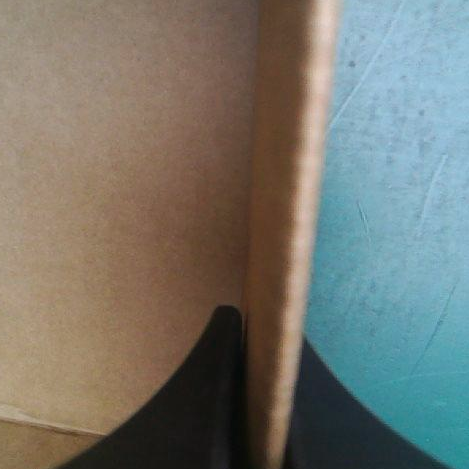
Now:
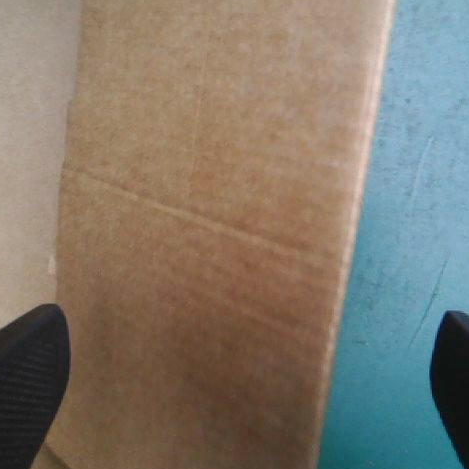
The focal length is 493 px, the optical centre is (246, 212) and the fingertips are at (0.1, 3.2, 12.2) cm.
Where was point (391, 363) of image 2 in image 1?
[393, 389]
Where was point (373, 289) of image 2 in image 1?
[375, 316]
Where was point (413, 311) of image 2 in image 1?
[417, 338]
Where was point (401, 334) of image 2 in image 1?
[403, 361]
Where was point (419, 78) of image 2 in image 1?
[435, 87]
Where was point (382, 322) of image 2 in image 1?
[383, 349]
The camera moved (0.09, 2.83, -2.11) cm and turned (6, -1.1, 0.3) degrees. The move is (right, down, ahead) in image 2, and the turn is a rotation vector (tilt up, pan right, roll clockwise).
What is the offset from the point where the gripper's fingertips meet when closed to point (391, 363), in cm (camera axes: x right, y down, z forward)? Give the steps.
In image 1: (393, 389)
Lens distortion: small
Without the rotation = (393, 389) rotated by (-6, 1.1, -0.3) degrees = (411, 450)
Disparity in y = 450 - 363 = 87 px
Pixels from centre = 450 - 212 = 238 px
Depth = (focal length * move down - pixels from centre * move ahead) / disparity = (493 * 2.83 - 238 * (-2.11)) / 87 = (1395.19 - (-502.18)) / 87 = 1897.37 / 87 = 21.8 cm
Right of the camera = (x - centre x) * depth / focal length = (391 - 246) * 21.8 / 493 = 6.4 cm
Down from the camera = (y - centre y) * depth / focal length = (363 - 212) * 21.8 / 493 = 6.7 cm
Offset = (right, down, depth) - fingertips = (6.4, 6.7, 21.8) - (0.1, 3.2, 12.2) = (6.3, 3.5, 9.6) cm
Between the fingers? no
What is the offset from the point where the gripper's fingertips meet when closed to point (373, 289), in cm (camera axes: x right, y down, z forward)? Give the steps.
In image 1: (375, 316)
Lens distortion: small
Without the rotation = (375, 316) rotated by (-6, 1.1, -0.3) degrees = (390, 371)
Disparity in y = 371 - 289 = 82 px
Pixels from centre = 371 - 212 = 159 px
Depth = (focal length * move down - pixels from centre * move ahead) / disparity = (493 * 2.83 - 159 * (-2.11)) / 82 = (1395.19 - (-335.49)) / 82 = 1730.68 / 82 = 21.1 cm
Right of the camera = (x - centre x) * depth / focal length = (373 - 246) * 21.1 / 493 = 5.4 cm
Down from the camera = (y - centre y) * depth / focal length = (289 - 212) * 21.1 / 493 = 3.3 cm
Offset = (right, down, depth) - fingertips = (5.4, 3.3, 21.1) - (0.1, 3.2, 12.2) = (5.3, 0.1, 8.9) cm
Between the fingers? no
